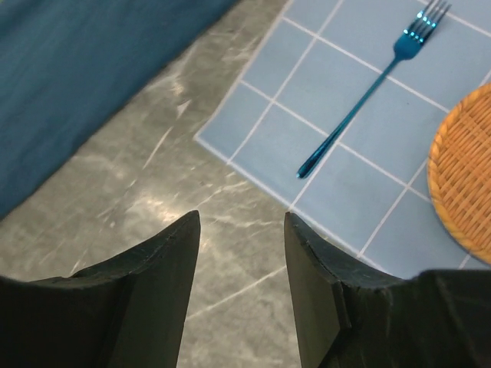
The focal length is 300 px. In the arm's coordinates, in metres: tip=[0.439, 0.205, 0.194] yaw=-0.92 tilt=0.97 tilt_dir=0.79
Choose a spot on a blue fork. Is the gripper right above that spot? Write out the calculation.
Blue fork: pixel (415, 36)
Where the gripper would land: (280, 213)
Offset right in the image ~ 0.136 m
Offset up in the image ~ 0.175 m
Image right, in the arm's axes = (cos(yaw), sin(yaw)) = (cos(-0.92), sin(-0.92)) = (0.606, -0.796)
Image up, in the arm's axes = (-sin(yaw), cos(yaw)) = (0.796, 0.606)
Move = offset right * image right + offset up * image up = 0.136 * (0.606, -0.796) + 0.175 * (0.796, 0.606) = (0.222, -0.002) m
Goal = tip + move = (0.439, 0.205) + (0.222, -0.002) = (0.661, 0.203) m
Length of the move = sqrt(0.222**2 + (-0.002)**2) = 0.222 m
Lined up (within 0.02 m)? 0.222 >= 0.02, so no
